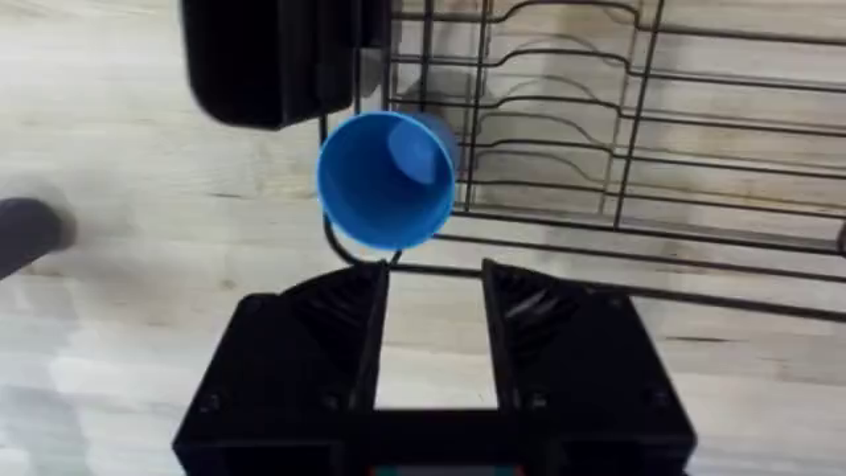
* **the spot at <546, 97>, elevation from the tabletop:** 0.0 centimetres.
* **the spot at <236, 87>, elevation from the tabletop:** 10.6 centimetres.
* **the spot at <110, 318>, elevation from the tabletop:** 0.0 centimetres.
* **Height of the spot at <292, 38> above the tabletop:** 12.8 centimetres.
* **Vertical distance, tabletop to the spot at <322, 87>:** 10.0 centimetres.
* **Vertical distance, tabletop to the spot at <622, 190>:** 1.6 centimetres.
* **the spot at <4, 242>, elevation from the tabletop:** 6.0 centimetres.
